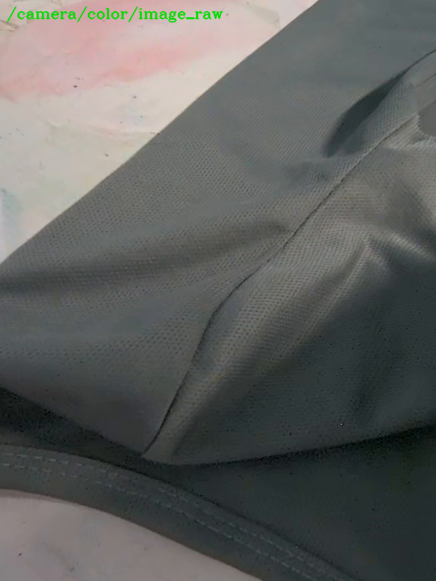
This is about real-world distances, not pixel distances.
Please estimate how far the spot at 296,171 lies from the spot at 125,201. about 67 mm
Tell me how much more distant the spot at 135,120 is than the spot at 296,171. about 34 mm
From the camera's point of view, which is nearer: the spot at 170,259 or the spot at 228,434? the spot at 228,434
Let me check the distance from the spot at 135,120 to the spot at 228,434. about 161 mm
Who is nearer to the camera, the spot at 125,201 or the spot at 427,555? the spot at 427,555
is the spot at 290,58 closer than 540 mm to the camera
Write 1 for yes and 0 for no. 1
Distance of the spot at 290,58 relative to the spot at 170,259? about 151 mm
